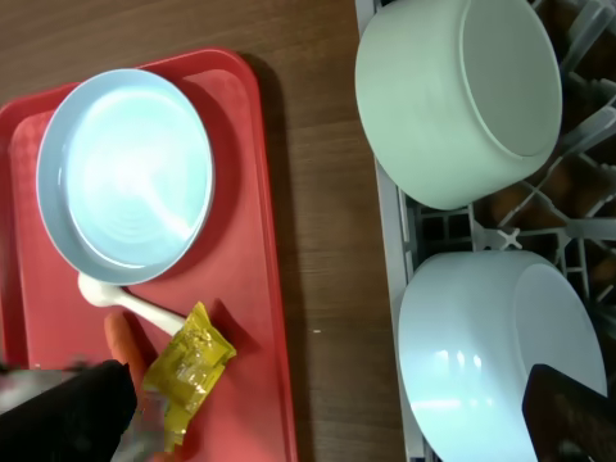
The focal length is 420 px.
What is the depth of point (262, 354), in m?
0.339
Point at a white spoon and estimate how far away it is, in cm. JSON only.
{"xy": [130, 303], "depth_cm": 37.0}
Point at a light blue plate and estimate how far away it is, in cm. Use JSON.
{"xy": [125, 172], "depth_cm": 37.3}
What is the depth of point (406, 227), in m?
0.215
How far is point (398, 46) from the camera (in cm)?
18.5
